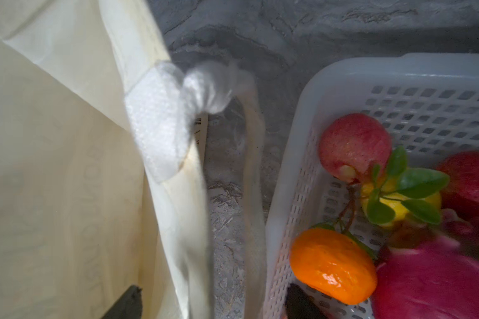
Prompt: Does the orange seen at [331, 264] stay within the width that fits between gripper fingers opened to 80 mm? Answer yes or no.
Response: yes

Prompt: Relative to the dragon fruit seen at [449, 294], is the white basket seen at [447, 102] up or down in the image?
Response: up

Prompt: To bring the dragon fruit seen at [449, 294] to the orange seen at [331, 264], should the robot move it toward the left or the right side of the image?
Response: left

